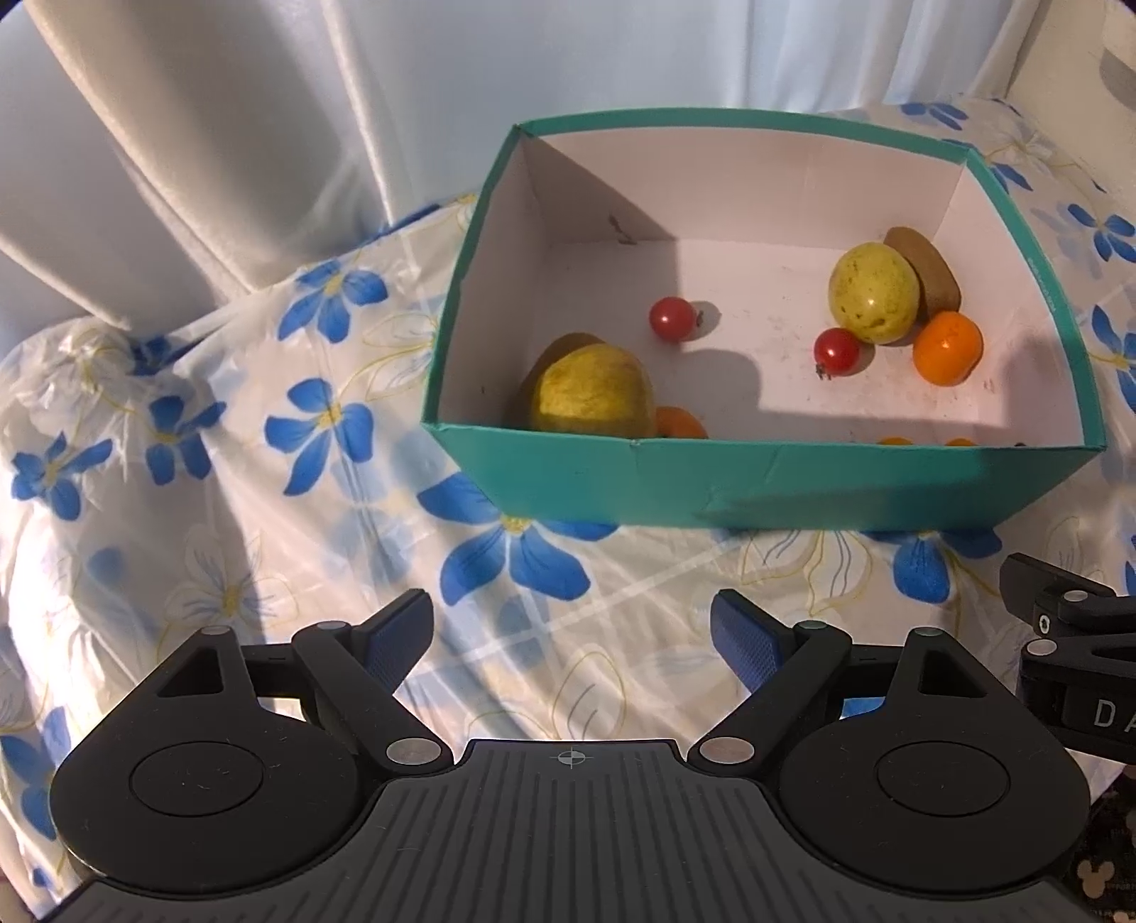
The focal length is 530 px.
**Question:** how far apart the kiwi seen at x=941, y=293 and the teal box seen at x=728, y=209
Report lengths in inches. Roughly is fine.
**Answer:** 6 inches

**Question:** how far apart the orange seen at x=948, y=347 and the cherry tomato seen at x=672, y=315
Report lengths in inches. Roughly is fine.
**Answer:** 6 inches

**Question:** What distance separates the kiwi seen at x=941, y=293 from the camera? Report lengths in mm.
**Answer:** 251 millimeters

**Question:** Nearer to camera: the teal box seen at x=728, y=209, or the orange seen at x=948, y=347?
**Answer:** the orange

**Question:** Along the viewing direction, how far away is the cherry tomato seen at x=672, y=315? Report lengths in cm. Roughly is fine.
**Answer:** 29 centimeters

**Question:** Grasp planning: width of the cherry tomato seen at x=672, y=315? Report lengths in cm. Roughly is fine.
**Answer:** 3 centimeters

